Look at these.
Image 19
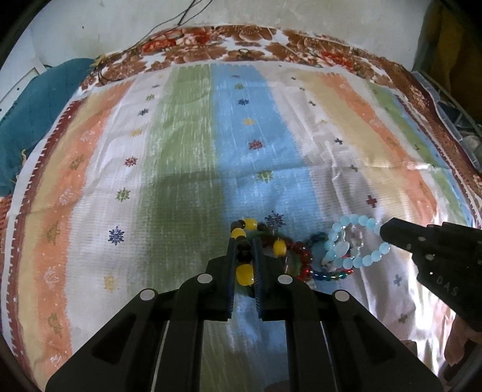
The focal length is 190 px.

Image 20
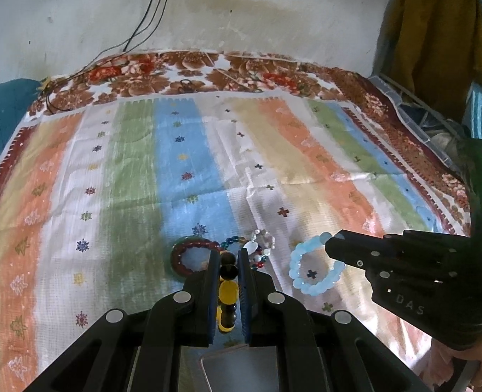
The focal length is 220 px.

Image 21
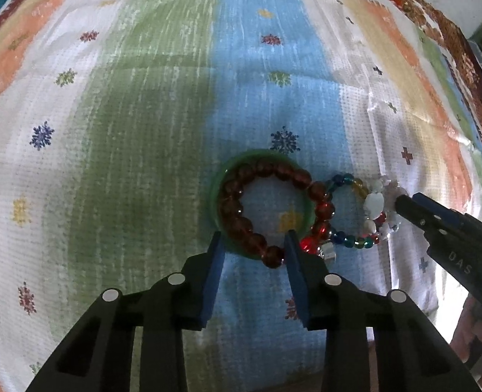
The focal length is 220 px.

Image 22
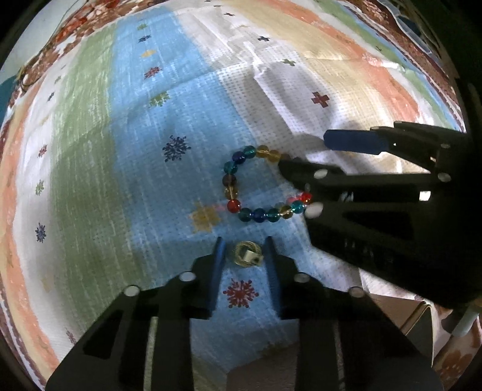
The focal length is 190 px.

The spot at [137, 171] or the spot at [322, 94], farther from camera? the spot at [322, 94]
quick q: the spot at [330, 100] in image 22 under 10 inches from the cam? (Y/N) Y
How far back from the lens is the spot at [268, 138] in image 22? 5.4 inches
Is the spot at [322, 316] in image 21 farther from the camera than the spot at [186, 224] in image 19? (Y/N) N
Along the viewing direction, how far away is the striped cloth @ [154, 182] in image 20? 14.6 inches
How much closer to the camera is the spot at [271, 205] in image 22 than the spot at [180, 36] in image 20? 22.0 inches
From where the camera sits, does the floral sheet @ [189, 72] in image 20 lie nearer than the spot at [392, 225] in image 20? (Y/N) N
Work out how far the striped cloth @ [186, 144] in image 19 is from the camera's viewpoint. 10.0 inches
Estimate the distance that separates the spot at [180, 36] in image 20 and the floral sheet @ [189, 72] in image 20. 7.7 inches
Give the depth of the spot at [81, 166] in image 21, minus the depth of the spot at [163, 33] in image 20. -20.9 inches
